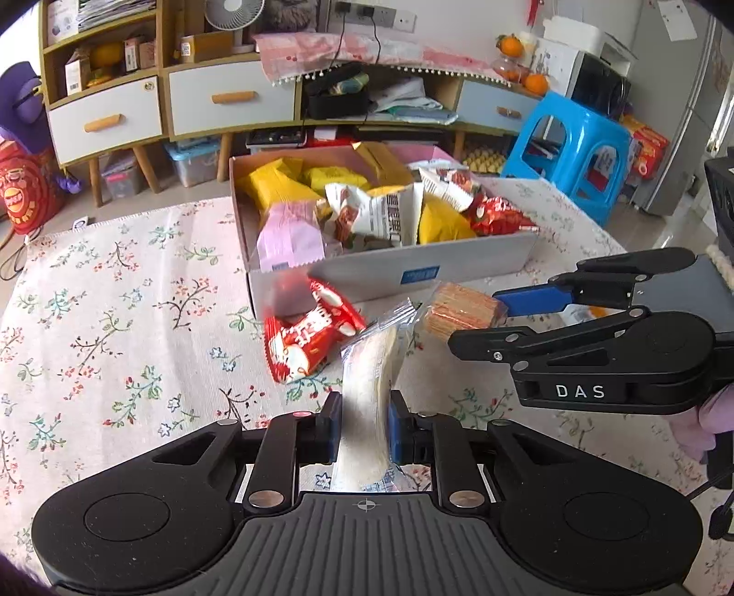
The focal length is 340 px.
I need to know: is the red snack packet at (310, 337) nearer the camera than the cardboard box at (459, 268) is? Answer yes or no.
Yes

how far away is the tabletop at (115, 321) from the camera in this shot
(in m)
The tabletop at (115, 321) sits about 0.215 m away.

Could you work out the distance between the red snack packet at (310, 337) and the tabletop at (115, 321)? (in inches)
Roughly 6.4 in.

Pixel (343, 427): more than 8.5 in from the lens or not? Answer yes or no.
No

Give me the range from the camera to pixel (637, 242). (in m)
Roughly 1.253 m from the viewpoint.

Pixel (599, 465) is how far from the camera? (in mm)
Somewhere near 62 mm.

